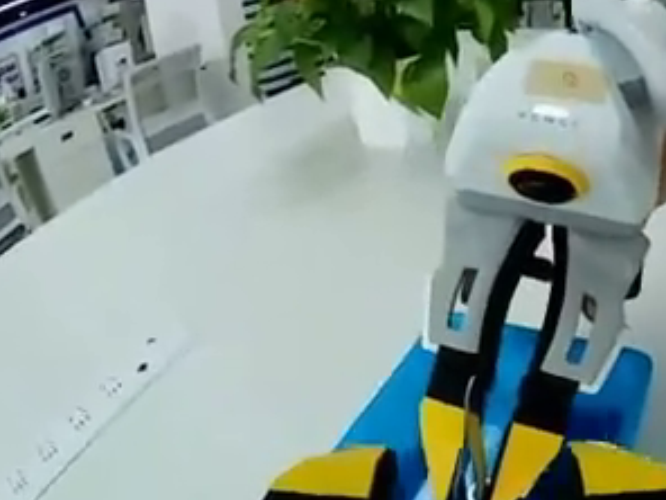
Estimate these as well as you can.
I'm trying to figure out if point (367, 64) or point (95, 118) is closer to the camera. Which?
Point (367, 64)
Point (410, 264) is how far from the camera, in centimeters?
41 cm
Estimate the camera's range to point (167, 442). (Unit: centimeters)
30 cm
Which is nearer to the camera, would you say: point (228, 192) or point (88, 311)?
Point (88, 311)
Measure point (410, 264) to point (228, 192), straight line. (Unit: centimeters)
35 cm
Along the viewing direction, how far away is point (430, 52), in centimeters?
51 cm
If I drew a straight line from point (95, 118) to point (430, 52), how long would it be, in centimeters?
227 cm
